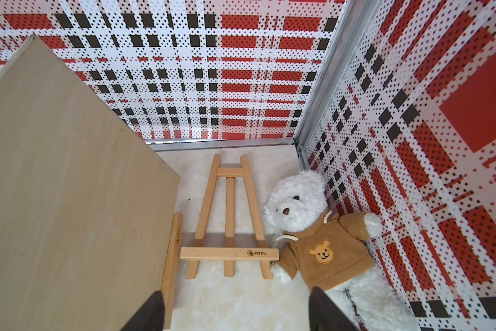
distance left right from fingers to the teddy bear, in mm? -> right: 167 millimeters
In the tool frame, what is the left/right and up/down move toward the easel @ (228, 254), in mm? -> left: 12 millimeters, down: 206 millimeters
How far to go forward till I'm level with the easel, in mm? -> 248 millimeters
